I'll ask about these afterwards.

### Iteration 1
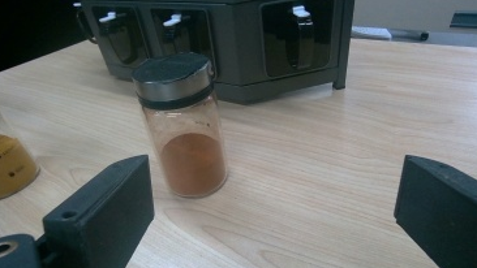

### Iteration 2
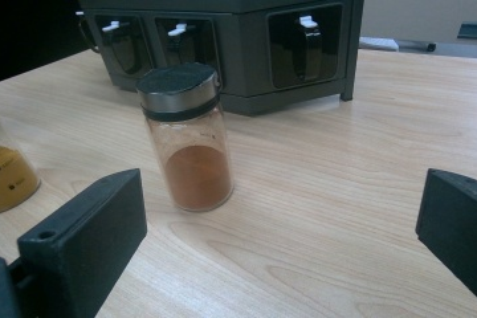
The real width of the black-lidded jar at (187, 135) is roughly 54 mm.
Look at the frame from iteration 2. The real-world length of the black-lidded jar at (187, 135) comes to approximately 112 mm.
